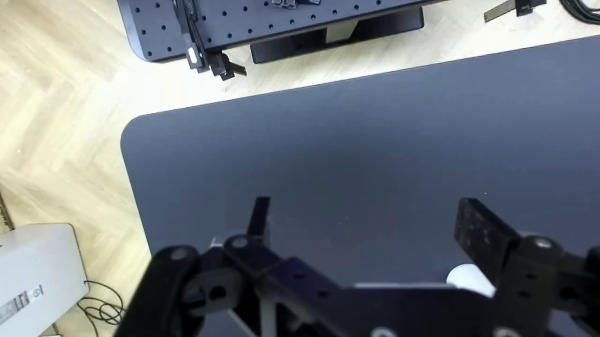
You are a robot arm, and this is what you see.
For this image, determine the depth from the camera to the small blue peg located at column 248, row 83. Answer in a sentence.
I can't answer that: there isn't a small blue peg in the photo.
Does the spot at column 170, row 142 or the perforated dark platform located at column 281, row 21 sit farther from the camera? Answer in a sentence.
Of the spot at column 170, row 142 and the perforated dark platform located at column 281, row 21, the more remote from the camera is the spot at column 170, row 142.
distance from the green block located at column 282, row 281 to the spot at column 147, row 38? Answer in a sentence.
I don't see the green block anywhere in the frame.
